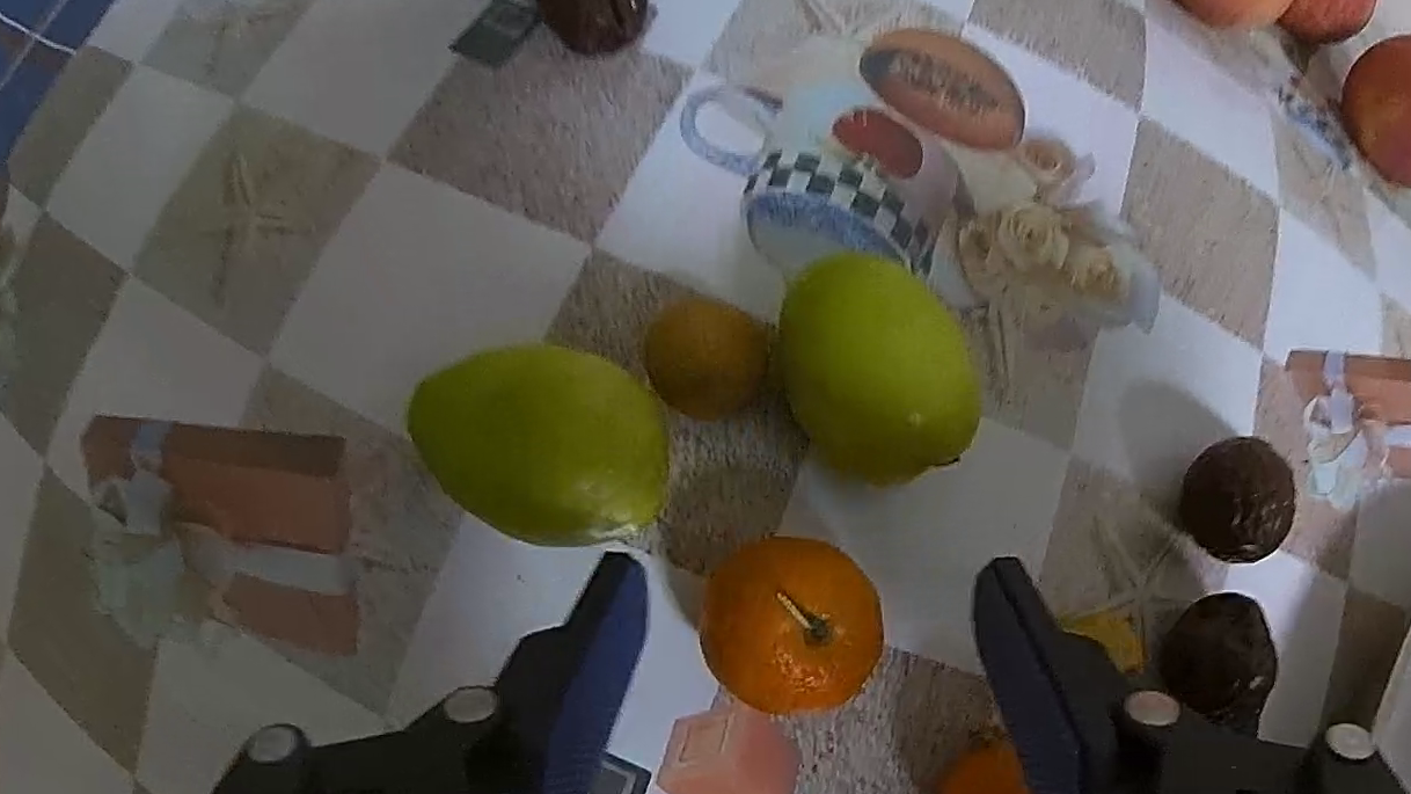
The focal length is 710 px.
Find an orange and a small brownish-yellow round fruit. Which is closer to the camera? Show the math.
Orange: pixel (788, 613), depth ~ 12.6 cm
Small brownish-yellow round fruit: pixel (704, 351), depth ~ 14.6 cm
Depths: 12.6 < 14.6
Closer: orange
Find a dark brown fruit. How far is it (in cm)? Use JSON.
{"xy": [1238, 487], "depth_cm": 15.9}
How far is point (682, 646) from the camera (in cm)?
14.8
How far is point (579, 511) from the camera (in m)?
0.123
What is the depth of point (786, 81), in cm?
19.2
